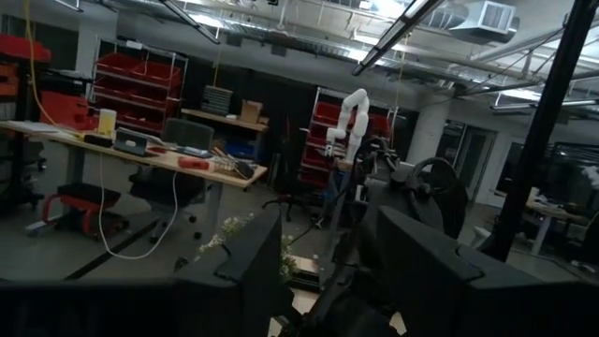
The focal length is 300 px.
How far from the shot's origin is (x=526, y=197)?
0.742 m

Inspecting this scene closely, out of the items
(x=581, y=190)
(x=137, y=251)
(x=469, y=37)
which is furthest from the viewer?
(x=581, y=190)

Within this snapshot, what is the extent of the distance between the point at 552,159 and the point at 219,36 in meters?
5.890

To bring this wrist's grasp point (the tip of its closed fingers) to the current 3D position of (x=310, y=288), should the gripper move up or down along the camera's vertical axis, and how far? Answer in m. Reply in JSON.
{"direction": "down", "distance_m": 0.296}

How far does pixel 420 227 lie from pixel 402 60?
5384 mm

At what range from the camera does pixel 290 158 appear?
4.853 meters

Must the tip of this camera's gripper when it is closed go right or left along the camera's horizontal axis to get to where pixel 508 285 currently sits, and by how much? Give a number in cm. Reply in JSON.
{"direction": "right", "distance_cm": 2.7}

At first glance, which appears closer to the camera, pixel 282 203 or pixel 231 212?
pixel 231 212

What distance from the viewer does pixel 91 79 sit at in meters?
2.822

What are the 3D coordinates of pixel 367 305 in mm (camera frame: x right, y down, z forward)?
(60, 123, 277)

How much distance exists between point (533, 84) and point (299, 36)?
3.563 meters

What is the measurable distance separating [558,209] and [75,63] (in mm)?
7588

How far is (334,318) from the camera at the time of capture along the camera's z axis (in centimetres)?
26.5

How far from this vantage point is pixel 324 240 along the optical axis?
142.43 inches

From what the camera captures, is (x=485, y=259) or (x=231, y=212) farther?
(x=231, y=212)

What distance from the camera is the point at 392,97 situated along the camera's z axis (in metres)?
5.399

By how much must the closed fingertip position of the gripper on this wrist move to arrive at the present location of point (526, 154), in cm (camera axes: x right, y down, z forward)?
(54.1, -5.9, 62.4)

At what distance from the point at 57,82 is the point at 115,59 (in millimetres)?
2656

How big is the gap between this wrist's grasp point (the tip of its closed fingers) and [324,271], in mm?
834

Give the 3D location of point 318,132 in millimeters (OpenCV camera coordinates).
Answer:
(275, -620, 4845)

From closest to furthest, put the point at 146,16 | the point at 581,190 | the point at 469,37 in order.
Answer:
the point at 469,37
the point at 581,190
the point at 146,16

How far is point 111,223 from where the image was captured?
260.8cm

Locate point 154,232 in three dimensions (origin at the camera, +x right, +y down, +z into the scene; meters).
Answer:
(-1.334, 0.558, 2.745)

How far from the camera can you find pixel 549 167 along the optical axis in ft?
15.882

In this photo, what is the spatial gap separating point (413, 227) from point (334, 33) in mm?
5154

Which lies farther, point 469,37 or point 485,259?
point 469,37

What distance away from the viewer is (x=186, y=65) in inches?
193.28
